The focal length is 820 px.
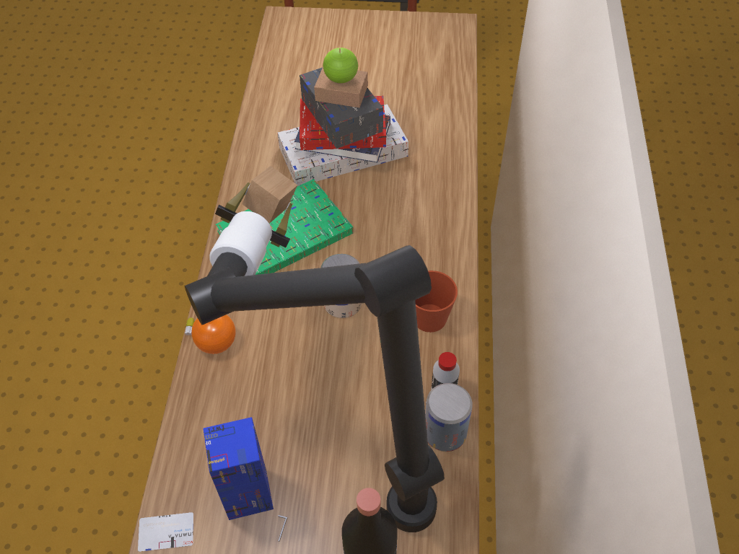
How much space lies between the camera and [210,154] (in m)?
3.006

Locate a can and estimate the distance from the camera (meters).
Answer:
(447, 416), 1.297 meters

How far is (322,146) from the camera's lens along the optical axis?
5.607 feet

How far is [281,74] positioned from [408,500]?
44.74 inches

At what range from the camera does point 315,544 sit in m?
1.288

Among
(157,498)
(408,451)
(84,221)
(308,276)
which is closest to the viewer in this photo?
(308,276)

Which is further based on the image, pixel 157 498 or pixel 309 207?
pixel 309 207

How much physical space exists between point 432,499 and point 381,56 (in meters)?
1.143

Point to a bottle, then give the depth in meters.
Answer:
(445,370), 1.368 meters

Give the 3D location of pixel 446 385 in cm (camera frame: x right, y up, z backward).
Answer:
(12.5, -17.7, -133.1)

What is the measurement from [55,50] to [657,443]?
320.4 cm

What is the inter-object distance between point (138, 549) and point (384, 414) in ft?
1.486

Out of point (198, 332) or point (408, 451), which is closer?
point (408, 451)

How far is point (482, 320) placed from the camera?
2.554 metres

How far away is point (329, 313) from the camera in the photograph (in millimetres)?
1543

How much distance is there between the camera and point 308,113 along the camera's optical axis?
1734mm

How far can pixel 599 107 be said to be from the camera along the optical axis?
1176 millimetres

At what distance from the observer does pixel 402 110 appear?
1.887 m

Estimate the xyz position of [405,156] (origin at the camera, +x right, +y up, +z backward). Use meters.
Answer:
(0.080, 0.265, -1.795)
